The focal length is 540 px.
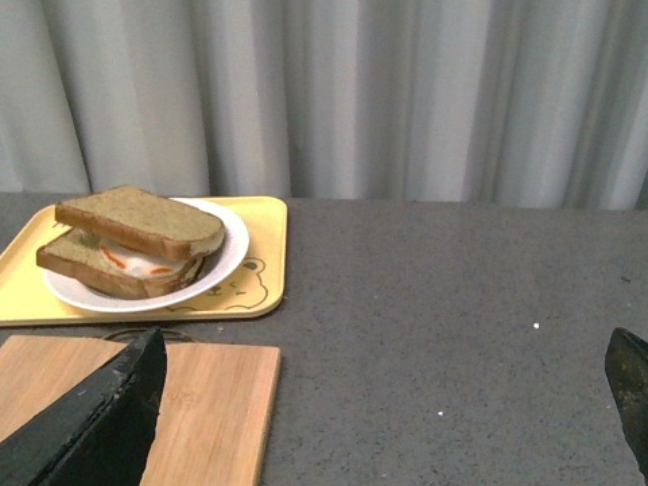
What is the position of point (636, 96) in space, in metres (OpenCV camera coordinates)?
(0.376, -0.177, 0.629)

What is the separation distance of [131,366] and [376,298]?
46.3cm

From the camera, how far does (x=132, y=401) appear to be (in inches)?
3.36

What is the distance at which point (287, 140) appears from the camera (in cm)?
70.7

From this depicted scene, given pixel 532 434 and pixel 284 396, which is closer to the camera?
pixel 532 434

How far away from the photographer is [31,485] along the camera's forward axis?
0.065 m

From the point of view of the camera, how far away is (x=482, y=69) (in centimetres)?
62.3

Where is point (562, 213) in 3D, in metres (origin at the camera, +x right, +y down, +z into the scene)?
(0.309, -0.039, 0.688)

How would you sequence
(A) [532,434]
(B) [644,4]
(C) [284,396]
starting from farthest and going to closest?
(B) [644,4] > (C) [284,396] > (A) [532,434]

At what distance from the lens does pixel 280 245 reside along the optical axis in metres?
0.622

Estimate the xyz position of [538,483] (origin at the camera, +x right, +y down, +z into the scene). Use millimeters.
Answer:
(147, 165, 370)

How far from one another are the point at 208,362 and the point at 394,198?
0.395 metres

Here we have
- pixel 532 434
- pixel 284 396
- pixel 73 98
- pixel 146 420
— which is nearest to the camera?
pixel 146 420

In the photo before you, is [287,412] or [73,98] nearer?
[287,412]

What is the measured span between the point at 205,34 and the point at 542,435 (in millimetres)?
551

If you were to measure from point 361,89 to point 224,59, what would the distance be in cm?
16.9

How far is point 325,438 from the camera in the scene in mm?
404

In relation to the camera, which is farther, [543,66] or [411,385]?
[543,66]

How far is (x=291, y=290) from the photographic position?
0.557 metres

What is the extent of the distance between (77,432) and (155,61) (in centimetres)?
62.9

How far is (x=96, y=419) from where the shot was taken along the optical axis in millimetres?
76

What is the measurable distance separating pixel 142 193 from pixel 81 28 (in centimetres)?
22.6

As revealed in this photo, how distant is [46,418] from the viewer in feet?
0.247
